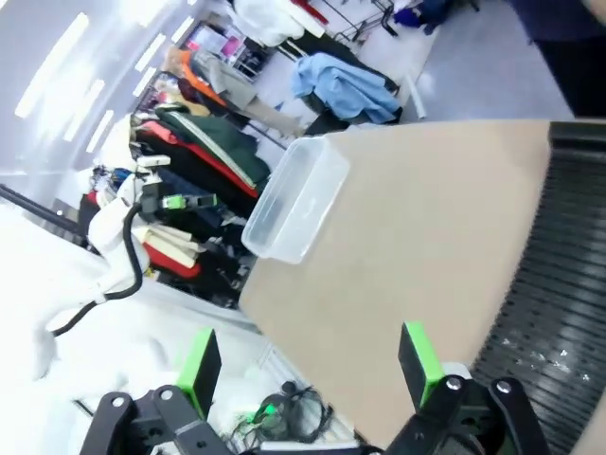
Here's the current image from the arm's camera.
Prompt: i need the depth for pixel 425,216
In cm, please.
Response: Looks like 58.4 cm.

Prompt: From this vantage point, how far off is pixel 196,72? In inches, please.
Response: Estimated at 117.1 in.

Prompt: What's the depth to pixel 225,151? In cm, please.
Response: It's roughly 179.7 cm from the lens.

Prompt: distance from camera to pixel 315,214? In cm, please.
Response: The camera is 80.6 cm from pixel 315,214.

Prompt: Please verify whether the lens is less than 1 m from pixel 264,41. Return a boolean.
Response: False

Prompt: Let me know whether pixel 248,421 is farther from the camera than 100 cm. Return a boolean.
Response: False

